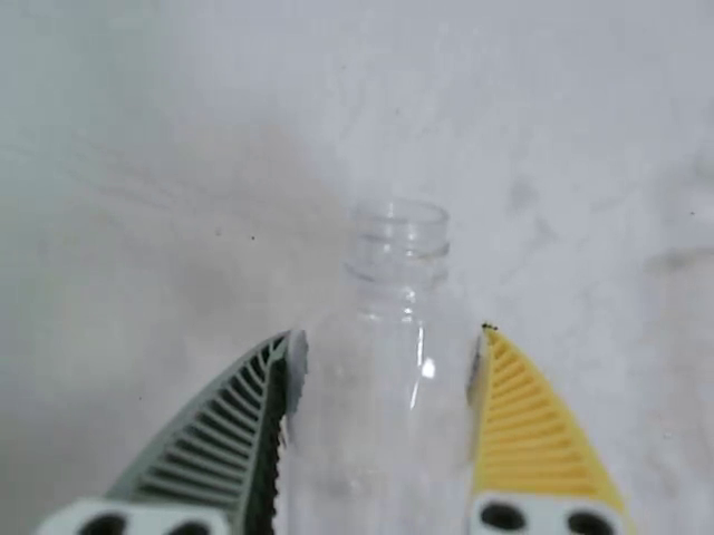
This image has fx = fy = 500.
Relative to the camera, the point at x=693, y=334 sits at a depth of 16 cm.
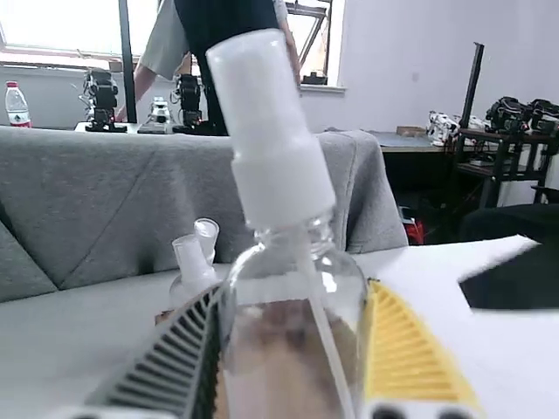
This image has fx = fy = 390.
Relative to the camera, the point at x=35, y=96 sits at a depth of 215 cm.
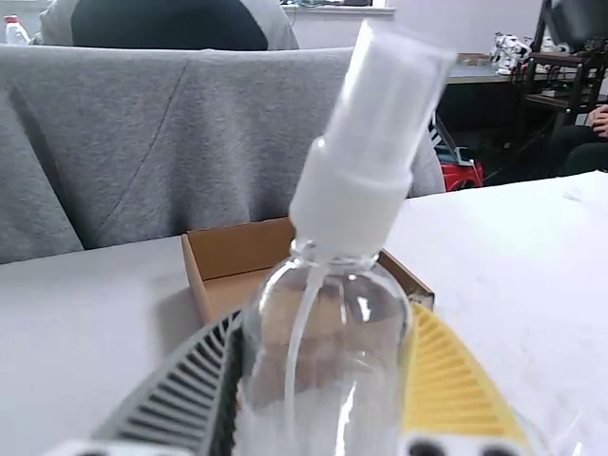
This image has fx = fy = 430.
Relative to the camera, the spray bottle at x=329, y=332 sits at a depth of 11 cm.
